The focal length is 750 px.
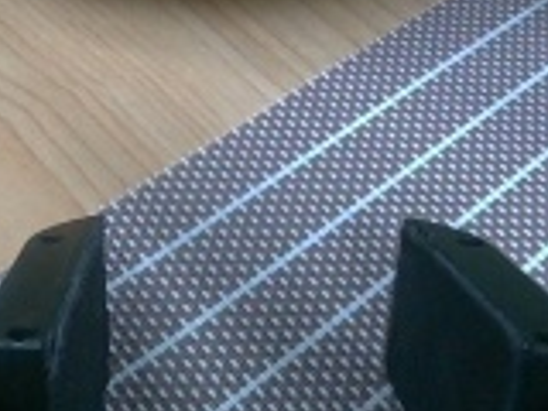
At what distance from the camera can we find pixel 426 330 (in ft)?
0.291

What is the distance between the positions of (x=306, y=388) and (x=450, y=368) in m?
0.032

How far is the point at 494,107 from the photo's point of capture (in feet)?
0.484

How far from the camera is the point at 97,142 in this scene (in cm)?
12.8

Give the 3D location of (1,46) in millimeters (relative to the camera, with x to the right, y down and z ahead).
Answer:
(-51, -30, 137)

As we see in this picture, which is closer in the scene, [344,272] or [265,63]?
[344,272]

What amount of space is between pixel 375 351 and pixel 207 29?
0.232ft

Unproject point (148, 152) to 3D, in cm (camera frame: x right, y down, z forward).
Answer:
(-2.2, -0.9, 12.9)

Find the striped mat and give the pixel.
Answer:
[481, 107]

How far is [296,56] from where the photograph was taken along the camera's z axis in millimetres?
147

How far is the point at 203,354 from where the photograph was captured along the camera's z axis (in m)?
0.110

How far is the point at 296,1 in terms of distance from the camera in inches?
6.11

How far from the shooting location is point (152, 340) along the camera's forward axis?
0.361 feet

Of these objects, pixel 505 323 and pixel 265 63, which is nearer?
pixel 505 323

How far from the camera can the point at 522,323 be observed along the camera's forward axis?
7.3cm

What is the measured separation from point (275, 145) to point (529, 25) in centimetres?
6.4
